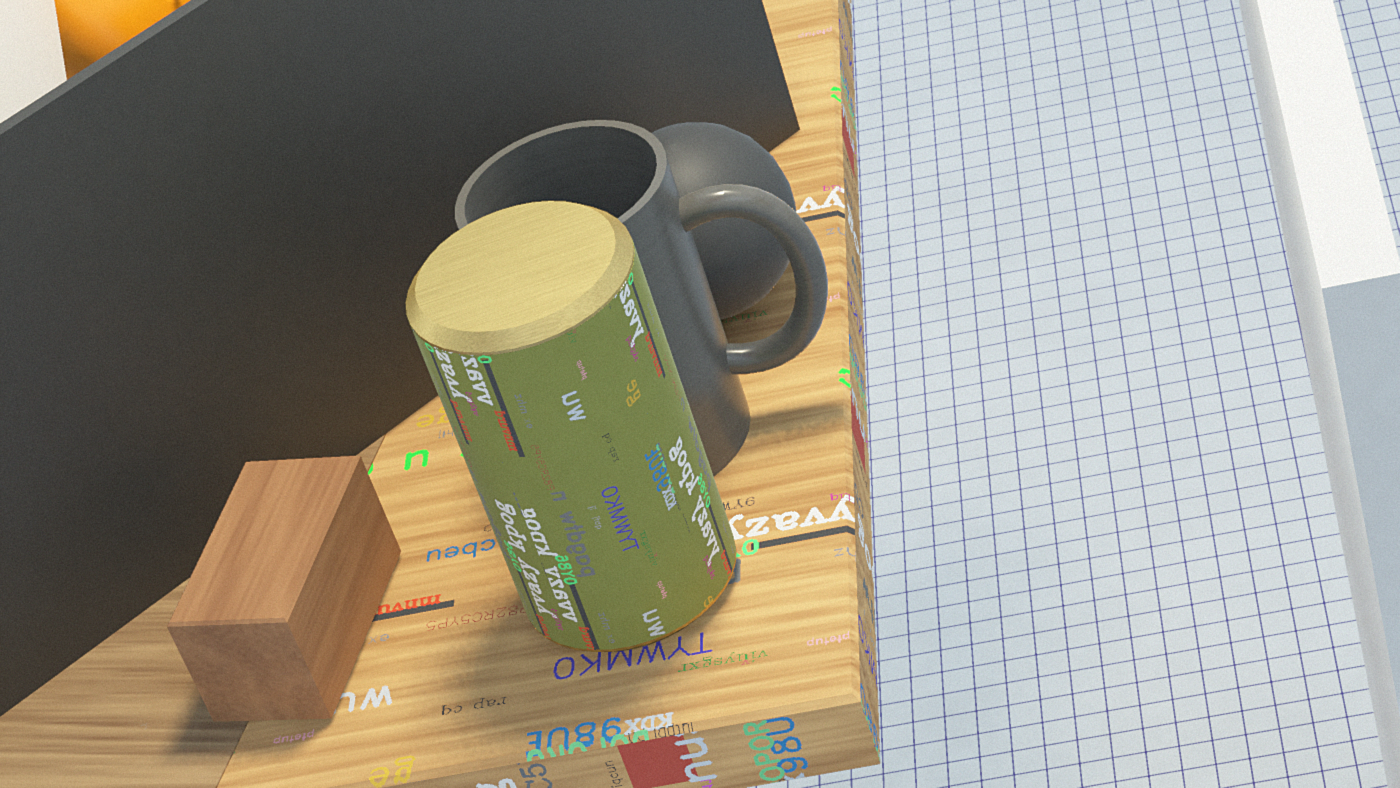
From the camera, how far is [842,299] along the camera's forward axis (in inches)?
41.69

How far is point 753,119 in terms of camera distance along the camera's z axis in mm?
1124

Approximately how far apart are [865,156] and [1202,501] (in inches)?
18.33

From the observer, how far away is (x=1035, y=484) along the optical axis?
6.398 feet

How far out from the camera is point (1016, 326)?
207.3 cm

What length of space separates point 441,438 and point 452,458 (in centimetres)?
1.2

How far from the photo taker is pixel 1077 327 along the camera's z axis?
6.745 feet

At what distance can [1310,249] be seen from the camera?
33.68 inches

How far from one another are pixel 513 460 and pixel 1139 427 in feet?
3.629

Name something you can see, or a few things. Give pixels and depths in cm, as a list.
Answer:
- can [574, 424]: 89.6 cm

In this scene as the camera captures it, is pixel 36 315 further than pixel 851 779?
No

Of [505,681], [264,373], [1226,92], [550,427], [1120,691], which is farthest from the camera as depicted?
[1226,92]

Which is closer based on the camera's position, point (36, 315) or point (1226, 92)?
point (36, 315)

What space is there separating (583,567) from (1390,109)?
52.56 inches

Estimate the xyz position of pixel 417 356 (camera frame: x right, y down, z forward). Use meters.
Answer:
(-0.092, -0.012, 1.063)

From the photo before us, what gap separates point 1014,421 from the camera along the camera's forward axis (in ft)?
6.564

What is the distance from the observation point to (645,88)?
3.565ft

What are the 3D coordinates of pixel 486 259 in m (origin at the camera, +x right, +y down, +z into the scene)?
(-0.060, -0.038, 0.908)
